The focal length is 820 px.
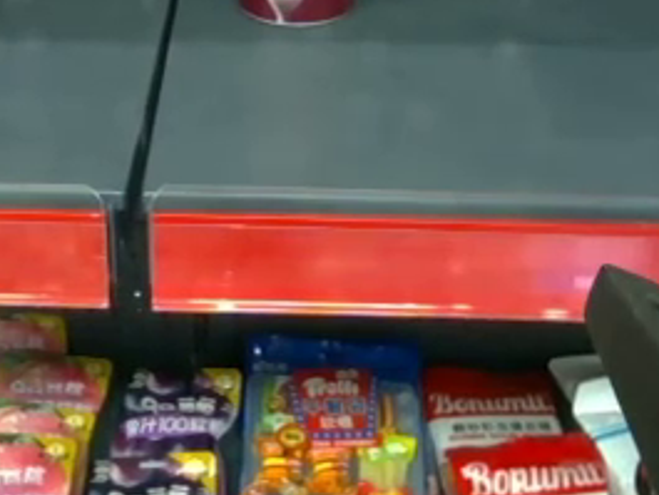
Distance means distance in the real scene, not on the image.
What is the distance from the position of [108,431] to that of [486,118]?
46.6cm

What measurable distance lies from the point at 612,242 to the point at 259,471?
1.332 feet

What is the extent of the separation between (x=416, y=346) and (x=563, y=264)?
447 mm

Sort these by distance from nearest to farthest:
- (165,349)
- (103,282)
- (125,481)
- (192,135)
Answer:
(103,282)
(192,135)
(125,481)
(165,349)

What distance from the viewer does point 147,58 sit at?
417mm

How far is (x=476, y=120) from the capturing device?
38.6 cm

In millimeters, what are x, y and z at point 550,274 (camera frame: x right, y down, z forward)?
(86, 12, 334)

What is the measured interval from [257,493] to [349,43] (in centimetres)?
36.8

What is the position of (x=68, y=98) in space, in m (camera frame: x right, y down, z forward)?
(-0.123, -0.070, 0.382)

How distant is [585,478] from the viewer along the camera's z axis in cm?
66.8

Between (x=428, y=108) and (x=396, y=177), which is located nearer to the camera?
(x=396, y=177)

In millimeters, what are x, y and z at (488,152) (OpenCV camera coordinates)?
(66, -38, 361)

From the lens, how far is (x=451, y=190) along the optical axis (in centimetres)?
33.4

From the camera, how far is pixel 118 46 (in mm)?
427

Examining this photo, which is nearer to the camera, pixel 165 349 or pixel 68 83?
pixel 68 83

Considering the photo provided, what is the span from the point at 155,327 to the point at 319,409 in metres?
0.180

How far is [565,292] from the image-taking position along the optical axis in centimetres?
33.7

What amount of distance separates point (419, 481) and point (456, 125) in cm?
38.0

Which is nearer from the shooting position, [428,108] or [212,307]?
[212,307]

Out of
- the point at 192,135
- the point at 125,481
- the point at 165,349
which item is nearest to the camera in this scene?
the point at 192,135

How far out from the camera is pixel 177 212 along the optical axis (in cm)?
31.6

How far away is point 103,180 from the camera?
1.077 feet

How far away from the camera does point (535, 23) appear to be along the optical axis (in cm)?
47.0
